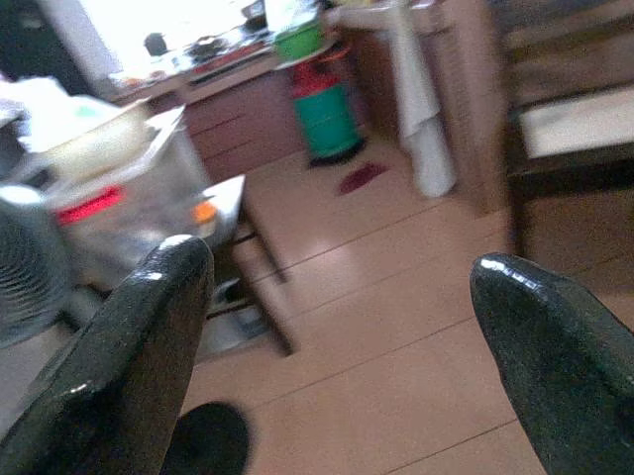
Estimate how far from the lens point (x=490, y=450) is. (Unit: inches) about 31.0in
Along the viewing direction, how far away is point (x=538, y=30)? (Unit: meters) about 0.925m
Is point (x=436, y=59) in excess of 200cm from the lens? no
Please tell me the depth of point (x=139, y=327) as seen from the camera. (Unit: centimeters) about 6.4cm
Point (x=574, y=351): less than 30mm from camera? no
